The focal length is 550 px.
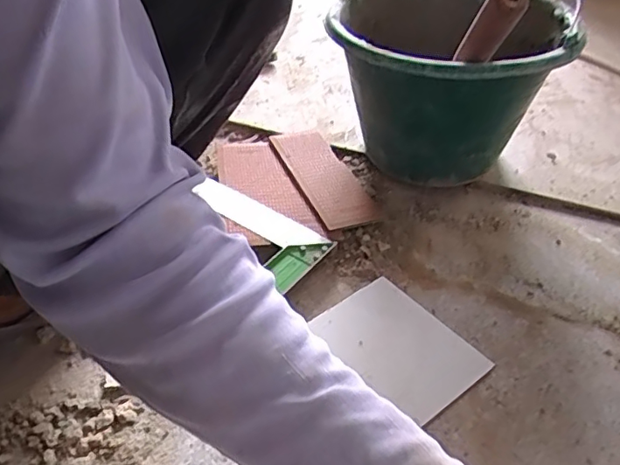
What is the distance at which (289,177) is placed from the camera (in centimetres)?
66.9

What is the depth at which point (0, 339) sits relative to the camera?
517 millimetres

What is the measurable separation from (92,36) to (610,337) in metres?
0.500

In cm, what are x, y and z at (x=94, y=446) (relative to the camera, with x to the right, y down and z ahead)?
(-17.1, 17.0, 42.9)

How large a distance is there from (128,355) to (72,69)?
13.1 centimetres

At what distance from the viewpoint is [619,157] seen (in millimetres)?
708

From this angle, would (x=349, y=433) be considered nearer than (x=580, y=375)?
Yes

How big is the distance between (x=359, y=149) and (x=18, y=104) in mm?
540

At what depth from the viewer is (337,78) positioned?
34.94 inches

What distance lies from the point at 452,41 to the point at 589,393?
43.9 cm

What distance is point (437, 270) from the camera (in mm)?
582

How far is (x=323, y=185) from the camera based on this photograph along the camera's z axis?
652 millimetres

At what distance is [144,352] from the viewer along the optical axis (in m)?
0.256

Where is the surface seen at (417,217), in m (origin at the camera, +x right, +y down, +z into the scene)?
(0.124, -0.018, 0.635)

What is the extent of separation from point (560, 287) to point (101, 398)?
0.451 meters

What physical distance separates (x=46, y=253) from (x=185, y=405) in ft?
0.313

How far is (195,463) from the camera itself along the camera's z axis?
0.425 m

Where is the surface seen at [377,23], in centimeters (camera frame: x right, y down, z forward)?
(8.6, -26.9, 70.8)

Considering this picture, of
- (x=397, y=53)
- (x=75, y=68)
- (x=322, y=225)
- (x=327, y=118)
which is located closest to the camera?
(x=75, y=68)

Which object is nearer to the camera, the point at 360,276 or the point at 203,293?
the point at 203,293

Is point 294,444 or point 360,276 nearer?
point 294,444

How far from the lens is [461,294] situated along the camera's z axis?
553 millimetres

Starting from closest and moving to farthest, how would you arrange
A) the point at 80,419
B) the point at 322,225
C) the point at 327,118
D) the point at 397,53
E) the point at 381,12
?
the point at 80,419 → the point at 397,53 → the point at 322,225 → the point at 381,12 → the point at 327,118
